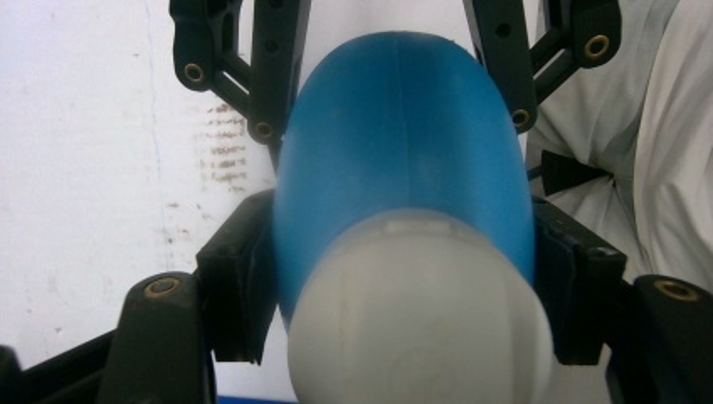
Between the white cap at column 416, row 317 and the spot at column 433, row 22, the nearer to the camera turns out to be the white cap at column 416, row 317.
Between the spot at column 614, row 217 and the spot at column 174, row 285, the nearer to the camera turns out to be the spot at column 174, row 285.
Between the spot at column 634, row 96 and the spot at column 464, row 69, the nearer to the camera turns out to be the spot at column 464, row 69.
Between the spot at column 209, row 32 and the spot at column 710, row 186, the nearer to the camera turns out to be the spot at column 209, row 32.
